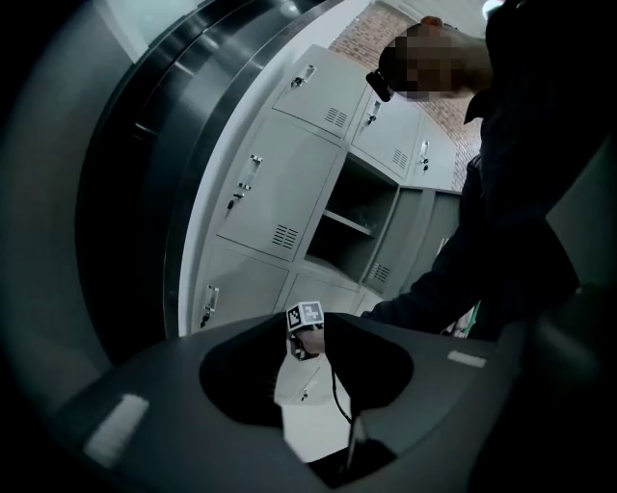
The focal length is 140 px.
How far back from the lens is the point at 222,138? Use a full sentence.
Seen from the camera, the point at 222,138 lies at a depth of 12.1 in.
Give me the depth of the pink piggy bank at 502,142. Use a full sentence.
I can't find the pink piggy bank in this picture.
